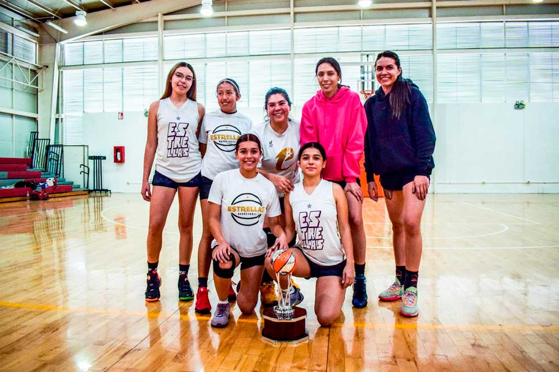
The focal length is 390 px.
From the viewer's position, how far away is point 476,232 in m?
5.46

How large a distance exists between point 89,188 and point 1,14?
21.0 ft

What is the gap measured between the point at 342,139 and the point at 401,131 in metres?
0.37

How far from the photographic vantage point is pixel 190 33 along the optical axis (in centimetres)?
1345

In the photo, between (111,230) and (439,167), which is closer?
(111,230)

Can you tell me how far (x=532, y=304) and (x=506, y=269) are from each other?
3.20ft

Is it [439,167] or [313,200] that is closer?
[313,200]

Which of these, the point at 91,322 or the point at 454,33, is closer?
the point at 91,322

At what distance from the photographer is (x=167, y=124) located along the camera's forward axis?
8.71ft

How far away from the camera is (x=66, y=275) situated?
331 centimetres

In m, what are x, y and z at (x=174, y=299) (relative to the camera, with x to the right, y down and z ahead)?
(-0.71, 0.78, 2.69)

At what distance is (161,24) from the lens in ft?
44.2

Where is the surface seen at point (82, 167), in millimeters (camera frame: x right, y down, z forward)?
(-7128, -657, 14250)

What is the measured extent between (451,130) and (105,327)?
12.6 metres

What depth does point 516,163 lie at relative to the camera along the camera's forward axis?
1254cm

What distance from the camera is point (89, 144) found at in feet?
46.7

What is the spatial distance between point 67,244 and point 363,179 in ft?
29.2

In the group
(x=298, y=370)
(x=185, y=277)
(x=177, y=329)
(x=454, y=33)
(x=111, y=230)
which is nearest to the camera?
(x=298, y=370)

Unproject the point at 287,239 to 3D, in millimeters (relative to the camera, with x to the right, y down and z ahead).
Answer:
(49, 324, 2365)

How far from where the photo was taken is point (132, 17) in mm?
13570

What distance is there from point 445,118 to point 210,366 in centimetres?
1266

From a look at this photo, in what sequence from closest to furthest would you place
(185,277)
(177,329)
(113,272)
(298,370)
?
(298,370) → (177,329) → (185,277) → (113,272)

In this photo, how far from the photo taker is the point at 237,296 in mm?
2420
